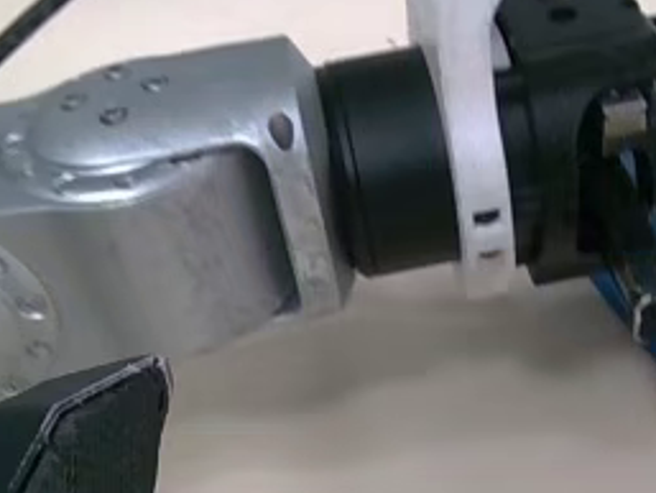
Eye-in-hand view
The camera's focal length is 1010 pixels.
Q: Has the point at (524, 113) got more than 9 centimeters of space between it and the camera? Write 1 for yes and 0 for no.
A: 1
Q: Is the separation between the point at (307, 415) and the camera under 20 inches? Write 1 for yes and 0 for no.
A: 1
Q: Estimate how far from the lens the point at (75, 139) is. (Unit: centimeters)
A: The depth is 19.1 centimeters.
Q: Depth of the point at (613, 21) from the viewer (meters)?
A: Roughly 0.204 meters.
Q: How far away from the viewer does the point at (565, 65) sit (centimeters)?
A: The point at (565, 65) sits about 19.8 centimeters away.
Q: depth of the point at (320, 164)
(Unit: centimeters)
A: Around 20.2 centimeters.
